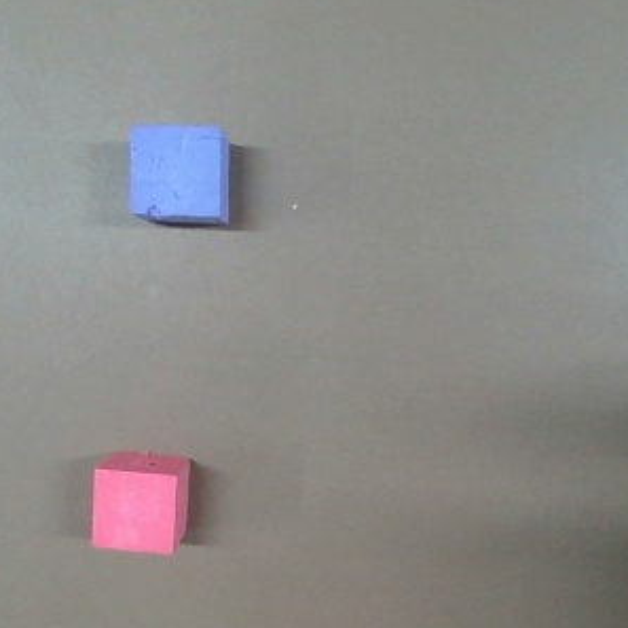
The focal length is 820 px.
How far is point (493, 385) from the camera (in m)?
0.621
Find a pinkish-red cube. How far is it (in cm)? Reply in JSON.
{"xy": [138, 485], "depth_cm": 58.1}
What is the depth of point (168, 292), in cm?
61.7
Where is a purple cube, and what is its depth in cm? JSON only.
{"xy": [180, 163], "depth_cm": 54.7}
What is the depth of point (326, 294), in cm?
61.4
